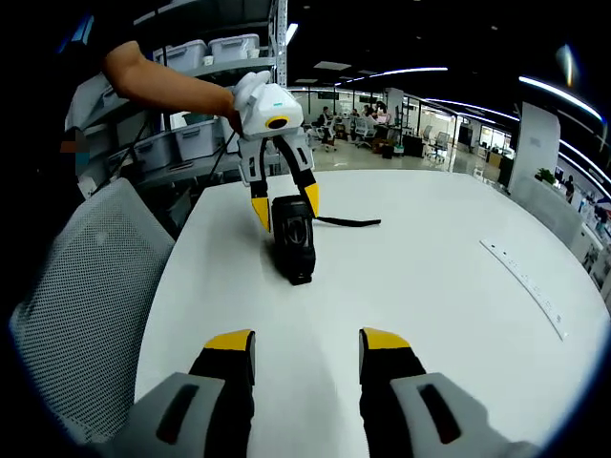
The spot at <316, 83> and the spot at <409, 293>: distance? [millimeters]

roughly 6638 mm

Of the two, the spot at <386, 198> and the spot at <409, 293>, which is closest to the camera?

the spot at <409, 293>

Using depth, how far is the spot at <386, 198> from the spot at <263, 218>? [millimeters]

roughly 311 mm

Would the spot at <194, 140> be farther from the viewpoint than the spot at <415, 134>? Yes or no?

no

At what distance from the camera does the spot at <316, 83> appear? [millimeters]

roughly 4876 mm

For the spot at <263, 218> and the spot at <425, 209>, whose distance to the camera is larger?

the spot at <425, 209>

